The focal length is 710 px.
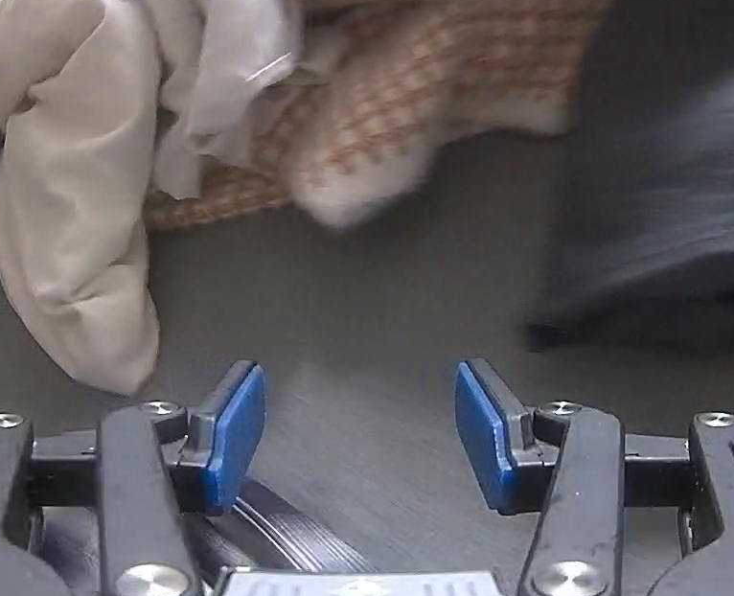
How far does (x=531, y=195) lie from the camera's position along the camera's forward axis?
286 mm

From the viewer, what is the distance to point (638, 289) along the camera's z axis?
19.9cm

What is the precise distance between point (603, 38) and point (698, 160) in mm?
73

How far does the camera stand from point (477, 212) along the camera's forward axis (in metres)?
0.29

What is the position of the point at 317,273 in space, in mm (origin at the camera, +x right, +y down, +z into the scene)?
(-22, -11, 314)

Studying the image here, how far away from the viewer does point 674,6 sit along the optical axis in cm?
21.7

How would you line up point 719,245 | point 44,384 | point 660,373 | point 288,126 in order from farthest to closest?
point 44,384 > point 288,126 > point 660,373 > point 719,245

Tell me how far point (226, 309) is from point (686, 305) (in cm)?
20.8

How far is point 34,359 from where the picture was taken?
0.37 meters

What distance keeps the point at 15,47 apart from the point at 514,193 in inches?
10.70

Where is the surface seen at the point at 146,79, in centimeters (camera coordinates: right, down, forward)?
(-10.3, -10.0, 30.8)

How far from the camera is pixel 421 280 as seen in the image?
288 mm

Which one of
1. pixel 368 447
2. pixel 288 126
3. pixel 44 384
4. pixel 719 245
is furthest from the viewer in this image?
pixel 44 384

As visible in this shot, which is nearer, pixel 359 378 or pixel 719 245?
pixel 719 245

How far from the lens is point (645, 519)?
0.605ft

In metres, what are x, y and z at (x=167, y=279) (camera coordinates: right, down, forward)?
(-0.103, -0.008, 0.358)

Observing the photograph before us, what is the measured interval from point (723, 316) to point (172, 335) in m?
0.24

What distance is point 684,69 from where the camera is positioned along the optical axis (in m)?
0.21

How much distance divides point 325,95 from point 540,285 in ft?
0.43

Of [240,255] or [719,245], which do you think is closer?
[719,245]

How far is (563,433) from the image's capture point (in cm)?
9.5

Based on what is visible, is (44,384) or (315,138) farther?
(44,384)

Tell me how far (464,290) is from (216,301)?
12.4cm
